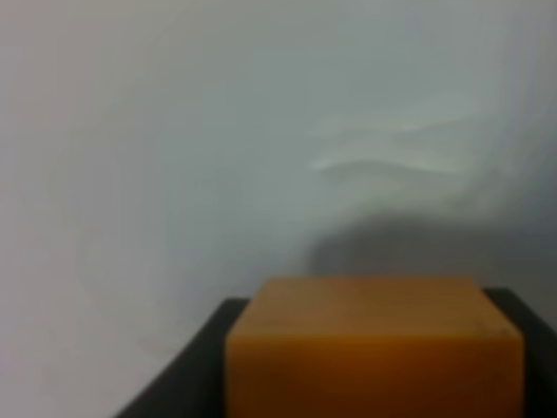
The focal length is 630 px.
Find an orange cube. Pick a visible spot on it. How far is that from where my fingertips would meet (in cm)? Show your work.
Where the fingertips would meet: pixel (360, 332), depth: about 12.0 cm
Orange cube: pixel (320, 346), depth: about 9.5 cm
Forward = object depth - fingertip depth = 9.5 - 12.0 = -2.5 cm
Right of the fingertips: about -0.7 cm
Down from the fingertips: about -0.4 cm
Distance = sqrt(forward^2 + right^2 + down^2) = sqrt((-2.5)^2 + (-0.7)^2 + (-0.4)^2) = 2.6 cm
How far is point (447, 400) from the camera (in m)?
0.095
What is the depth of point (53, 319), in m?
0.170
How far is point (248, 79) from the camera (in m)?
0.153
